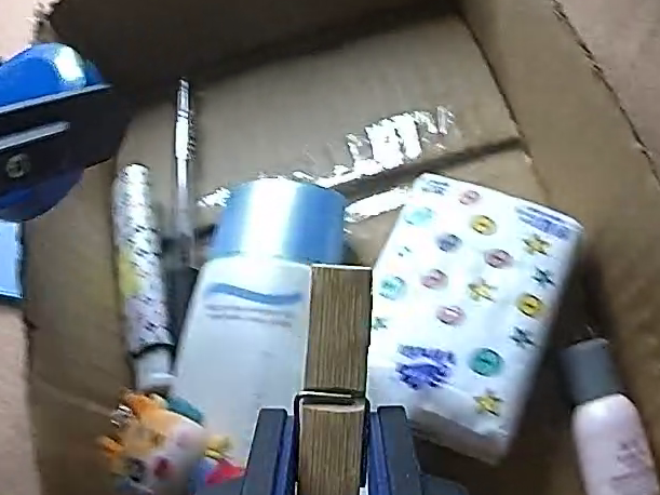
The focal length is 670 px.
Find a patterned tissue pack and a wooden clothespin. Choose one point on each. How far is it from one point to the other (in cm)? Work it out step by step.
Patterned tissue pack: pixel (466, 306), depth ≈ 17.7 cm
Wooden clothespin: pixel (335, 359), depth ≈ 11.7 cm
Offset across the image ≈ 3.6 cm
Depth offset = 17.7 - 11.7 = 6.0 cm
Total distance = √(offset across the image² + depth offset²) = √(3.6² + 6.0²) = 7.0 cm
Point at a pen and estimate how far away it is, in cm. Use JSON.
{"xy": [179, 145], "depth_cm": 24.9}
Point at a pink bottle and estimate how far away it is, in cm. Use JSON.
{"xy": [624, 467], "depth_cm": 16.0}
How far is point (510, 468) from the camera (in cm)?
18.5
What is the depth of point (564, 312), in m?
0.20
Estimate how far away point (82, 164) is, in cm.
14.8
